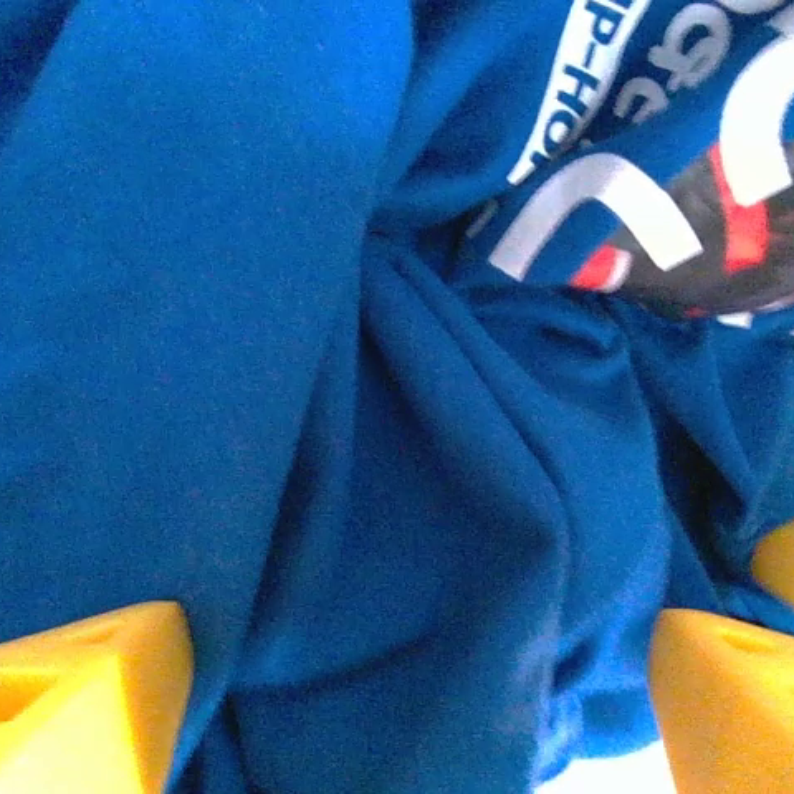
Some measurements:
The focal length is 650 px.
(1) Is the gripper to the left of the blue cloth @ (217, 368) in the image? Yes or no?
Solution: no
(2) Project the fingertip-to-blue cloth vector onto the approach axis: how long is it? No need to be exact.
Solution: 2 cm
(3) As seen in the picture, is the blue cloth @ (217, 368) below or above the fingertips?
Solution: above
